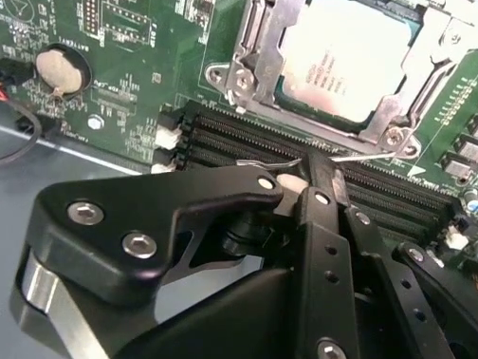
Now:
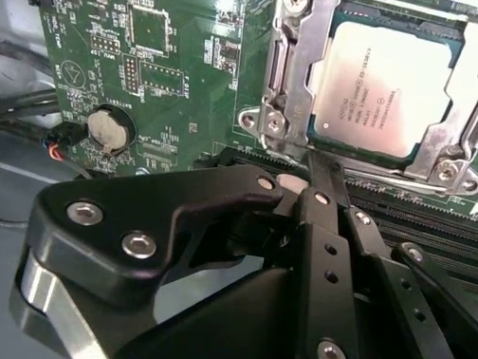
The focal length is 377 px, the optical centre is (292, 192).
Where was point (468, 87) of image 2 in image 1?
[421, 66]
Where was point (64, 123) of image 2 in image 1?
[5, 60]
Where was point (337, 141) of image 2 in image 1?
[300, 103]
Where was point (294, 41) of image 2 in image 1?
[271, 3]
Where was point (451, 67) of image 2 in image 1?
[409, 46]
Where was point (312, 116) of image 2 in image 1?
[281, 77]
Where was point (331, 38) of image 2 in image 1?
[307, 5]
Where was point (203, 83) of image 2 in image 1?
[171, 33]
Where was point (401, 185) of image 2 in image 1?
[353, 147]
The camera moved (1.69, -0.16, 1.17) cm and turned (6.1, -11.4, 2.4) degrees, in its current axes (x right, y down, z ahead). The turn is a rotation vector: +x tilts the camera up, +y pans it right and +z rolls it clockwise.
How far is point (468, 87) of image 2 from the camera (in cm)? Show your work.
Match in image 1: (421, 66)
Lens distortion: small
Without the rotation = (421, 66) rotated by (-6.1, 11.4, -2.4) degrees = (501, 93)
Parallax in x = 501 − 468 = 33 px
Pixels from centre = 501 − 292 = 209 px
Depth = (focal length × move right − pixels from centre × move ahead) ÷ parallax = (377 × 1.69 − 209 × 1.17) ÷ 33 = (637.13 − 244.53) ÷ 33 = 392.6 ÷ 33 = 11.9 cm
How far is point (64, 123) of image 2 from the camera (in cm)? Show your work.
Match in image 1: (5, 60)
Lens distortion: small
Without the rotation = (5, 60) rotated by (-6.1, 11.4, -2.4) degrees = (111, 125)
Parallax in x = 111 − 64 = 47 px
Pixels from centre = 111 − 292 = -181 px
Depth = (focal length × move right − pixels from centre × move ahead) ÷ parallax = (377 × 1.69 − (-181) × 1.17) ÷ 47 = (637.13 − (-211.77)) ÷ 47 = 848.9 ÷ 47 = 18.1 cm
